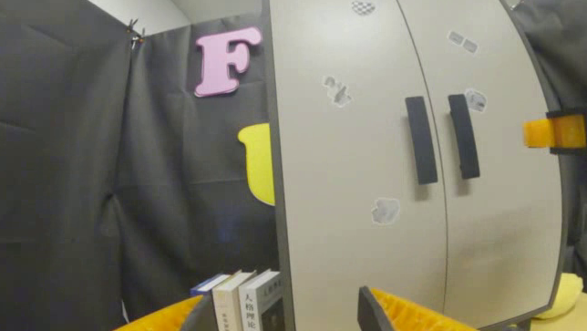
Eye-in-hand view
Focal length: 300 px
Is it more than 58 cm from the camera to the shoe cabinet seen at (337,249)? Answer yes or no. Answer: No.
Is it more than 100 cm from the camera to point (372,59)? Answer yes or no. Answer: No.
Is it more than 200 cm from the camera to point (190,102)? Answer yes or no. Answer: No.
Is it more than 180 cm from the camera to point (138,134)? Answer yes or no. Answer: No.
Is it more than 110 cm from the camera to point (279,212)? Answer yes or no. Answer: No.
